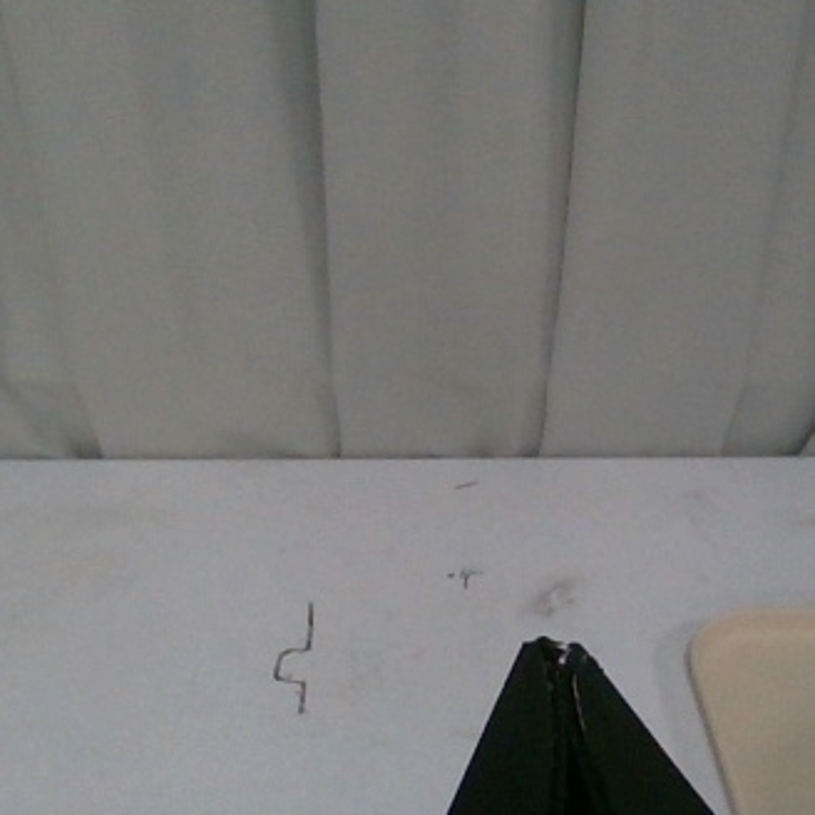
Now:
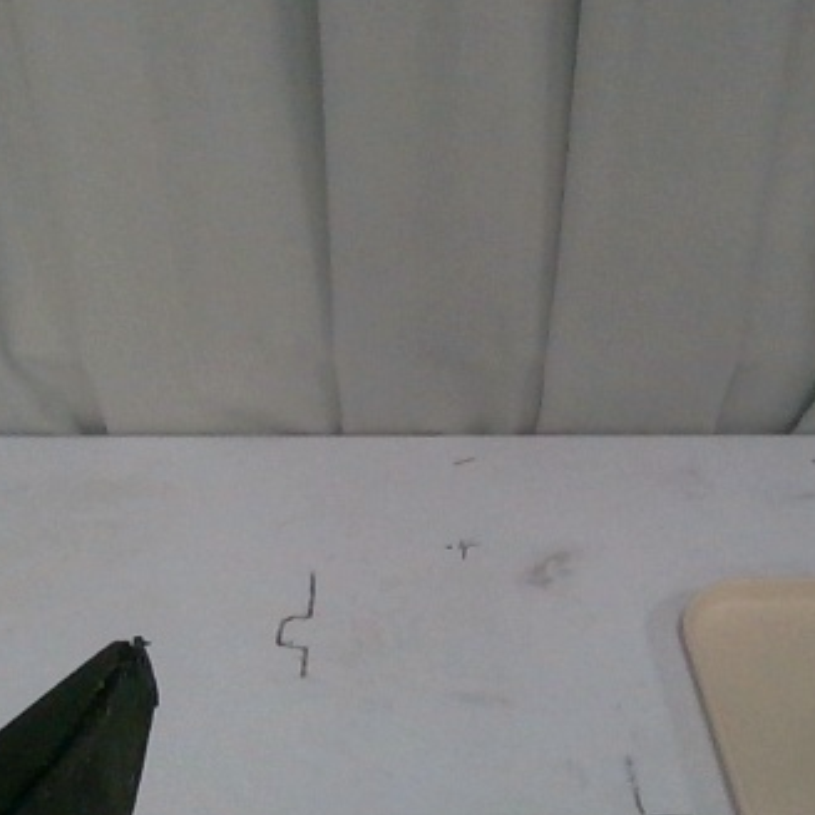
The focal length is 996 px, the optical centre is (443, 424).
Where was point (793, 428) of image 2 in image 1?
[801, 450]
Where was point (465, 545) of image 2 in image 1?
[467, 573]
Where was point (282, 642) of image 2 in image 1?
[279, 676]
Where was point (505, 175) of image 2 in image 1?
[507, 196]
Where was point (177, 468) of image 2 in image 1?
[173, 492]
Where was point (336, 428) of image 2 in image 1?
[335, 451]
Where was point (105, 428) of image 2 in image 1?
[100, 452]
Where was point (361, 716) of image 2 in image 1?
[360, 755]
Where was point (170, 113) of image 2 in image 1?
[164, 134]
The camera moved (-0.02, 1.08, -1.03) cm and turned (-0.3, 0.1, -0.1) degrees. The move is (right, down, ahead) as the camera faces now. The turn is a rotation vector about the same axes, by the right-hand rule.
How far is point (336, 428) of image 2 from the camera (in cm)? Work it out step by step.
In image 1: (335, 451)
Lens distortion: small
With the camera's turn undone = (335, 451) rotated by (0.3, -0.1, 0.1) degrees = (333, 446)
Shift in y = 446 − 428 = 18 px
Pixels from centre = 446 − 424 = 22 px
Depth = (focal length × move down − pixels from centre × move ahead) ÷ shift = (996 × 1.08 − 22 × (-1.03)) ÷ 18 = (1075.68 − (-22.66)) ÷ 18 = 1098.34 ÷ 18 = 61.0 cm
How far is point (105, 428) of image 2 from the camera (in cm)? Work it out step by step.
In image 1: (100, 452)
Lens distortion: small
With the camera's turn undone = (100, 452) rotated by (0.3, -0.1, 0.1) degrees = (98, 446)
Shift in y = 446 − 428 = 18 px
Pixels from centre = 446 − 424 = 22 px
Depth = (focal length × move down − pixels from centre × move ahead) ÷ shift = (996 × 1.08 − 22 × (-1.03)) ÷ 18 = (1075.68 − (-22.66)) ÷ 18 = 1098.34 ÷ 18 = 61.0 cm
